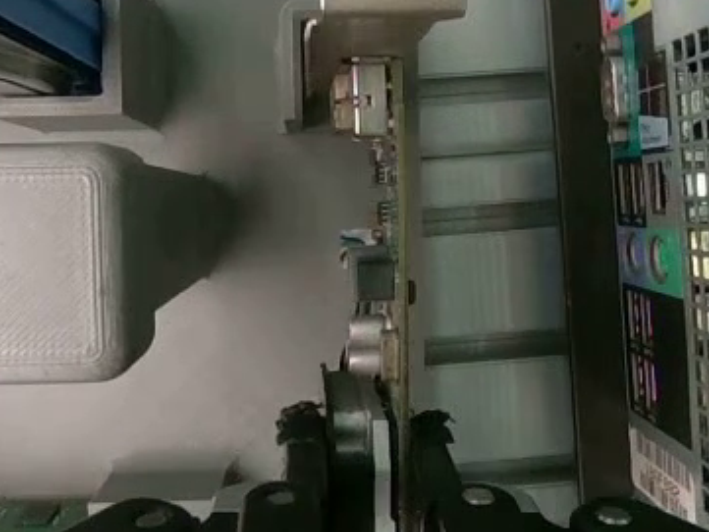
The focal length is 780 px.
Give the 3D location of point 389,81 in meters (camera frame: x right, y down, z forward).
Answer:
(0.007, -0.036, 0.149)

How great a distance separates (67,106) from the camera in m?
0.187

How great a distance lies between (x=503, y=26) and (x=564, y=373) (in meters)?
0.108

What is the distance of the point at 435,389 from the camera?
242mm

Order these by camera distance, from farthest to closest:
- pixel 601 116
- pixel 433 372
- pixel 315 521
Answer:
pixel 433 372 > pixel 601 116 > pixel 315 521

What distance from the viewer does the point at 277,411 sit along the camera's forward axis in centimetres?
23.6

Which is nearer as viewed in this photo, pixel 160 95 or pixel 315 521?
pixel 315 521

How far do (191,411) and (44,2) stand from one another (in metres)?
0.129

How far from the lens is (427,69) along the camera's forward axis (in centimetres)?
23.2

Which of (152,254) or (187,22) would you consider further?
(187,22)

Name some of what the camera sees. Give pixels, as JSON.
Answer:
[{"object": "gpu", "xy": [387, 218]}]

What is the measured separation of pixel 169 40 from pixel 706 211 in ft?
0.501

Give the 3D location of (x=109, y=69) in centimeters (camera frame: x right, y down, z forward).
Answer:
(-6.0, -4.8, 18.6)

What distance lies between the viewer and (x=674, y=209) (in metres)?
0.185

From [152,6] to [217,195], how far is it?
0.057 meters

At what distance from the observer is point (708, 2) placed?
0.160 m

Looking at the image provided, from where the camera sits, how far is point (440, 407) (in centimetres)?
24.3

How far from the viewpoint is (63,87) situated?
0.183 meters
